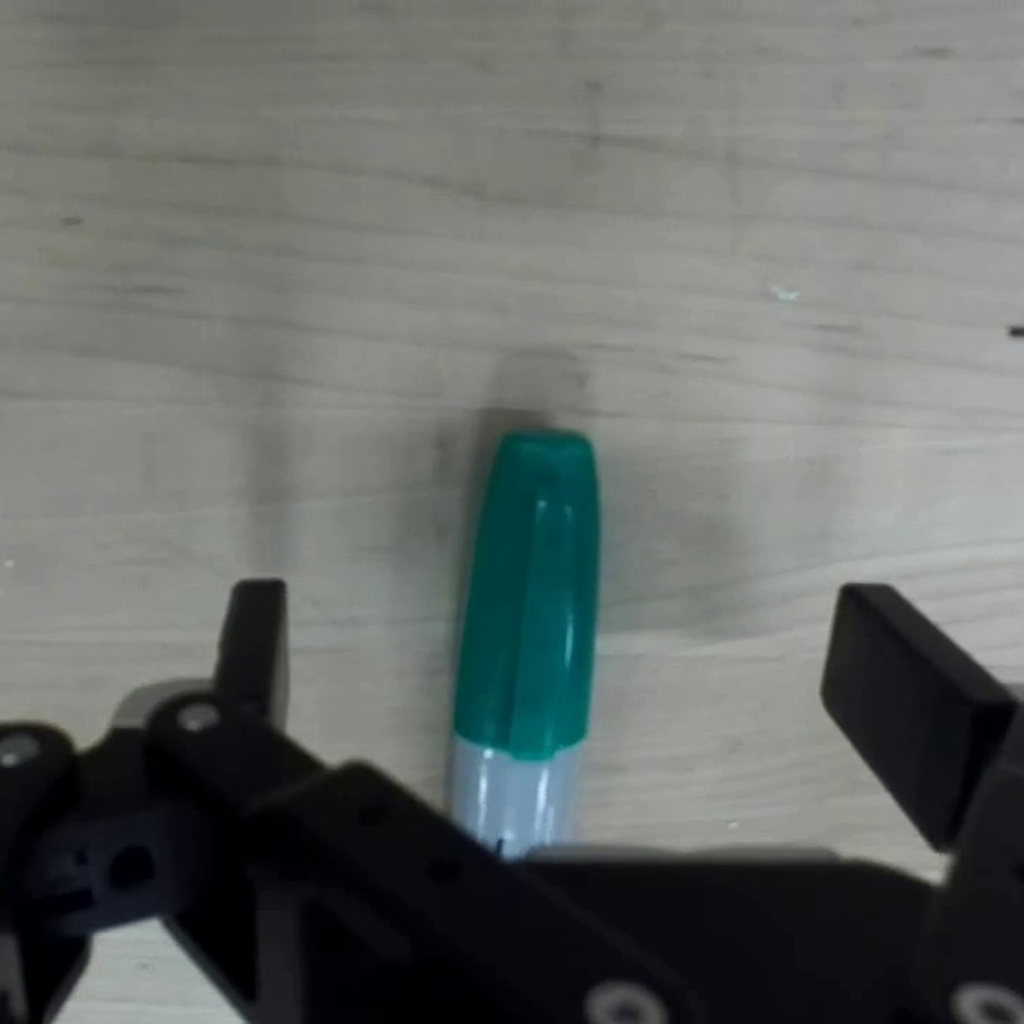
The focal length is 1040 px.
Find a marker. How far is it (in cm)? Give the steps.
Position in the image: (528, 620)
Opposite edges: (462, 637), (593, 649)
Apparent size = √((593 - 462)² + (649 - 637)²) = 132 px
Real size ≈ 2.1 cm
Depth = focal length × real size / apparent size = 1040 × 2.1 / 132 = 16.5 cm
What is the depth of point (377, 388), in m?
0.167
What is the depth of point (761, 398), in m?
0.170
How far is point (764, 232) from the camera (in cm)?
16.2
